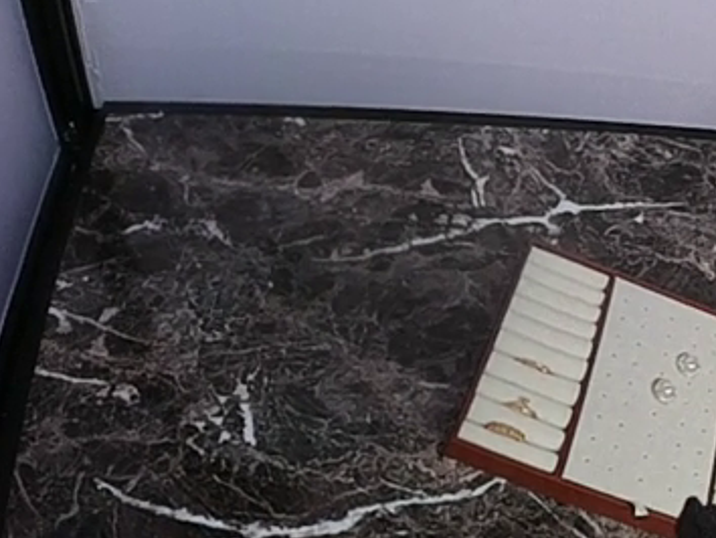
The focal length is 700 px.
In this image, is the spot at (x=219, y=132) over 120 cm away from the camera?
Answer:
no
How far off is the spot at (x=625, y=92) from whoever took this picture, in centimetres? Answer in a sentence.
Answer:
The z-distance from the camera to the spot at (x=625, y=92) is 55.4 cm.
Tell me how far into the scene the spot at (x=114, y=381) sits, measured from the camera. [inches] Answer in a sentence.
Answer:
From the lens, the spot at (x=114, y=381) is about 15.3 in away.
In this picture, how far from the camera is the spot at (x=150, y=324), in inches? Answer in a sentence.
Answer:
In this image, the depth of the spot at (x=150, y=324) is roughly 16.2 in.
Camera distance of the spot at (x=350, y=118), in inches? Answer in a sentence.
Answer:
The spot at (x=350, y=118) lies at roughly 21.1 in from the camera.
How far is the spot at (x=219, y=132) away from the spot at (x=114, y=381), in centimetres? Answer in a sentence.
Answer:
From the spot at (x=219, y=132) to the spot at (x=114, y=381) it is 21.5 cm.
